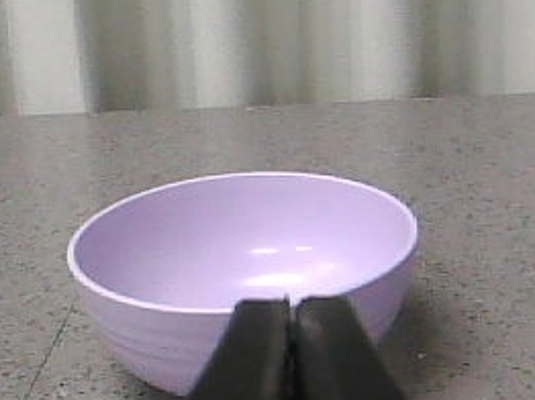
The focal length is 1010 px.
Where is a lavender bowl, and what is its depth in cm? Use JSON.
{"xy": [162, 262], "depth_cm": 42.7}
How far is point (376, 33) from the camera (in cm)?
77.2
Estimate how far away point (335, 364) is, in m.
0.098
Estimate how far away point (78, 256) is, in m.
0.380
